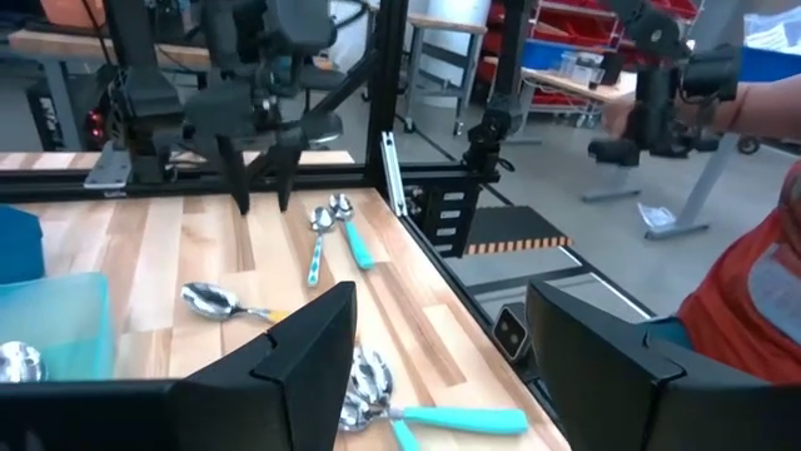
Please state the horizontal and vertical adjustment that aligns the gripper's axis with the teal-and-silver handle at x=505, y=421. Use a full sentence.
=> In the gripper's frame, pointing the fingers straight at the teal-and-silver handle at x=505, y=421 calls for a shift of 7.7 cm right and 22.2 cm down.
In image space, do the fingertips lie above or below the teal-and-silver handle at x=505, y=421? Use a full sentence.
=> In the frame, the fingertips are above the teal-and-silver handle at x=505, y=421.
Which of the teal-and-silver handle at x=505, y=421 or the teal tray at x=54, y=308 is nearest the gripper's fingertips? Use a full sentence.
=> Comparing the teal-and-silver handle at x=505, y=421 with the teal tray, the fingertips are nearer to the teal-and-silver handle.
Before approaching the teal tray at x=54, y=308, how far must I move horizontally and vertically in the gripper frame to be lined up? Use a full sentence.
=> The sideways and vertical offset from the gripper's axis to the teal tray at x=54, y=308 is 32.4 cm left and 13.3 cm down.
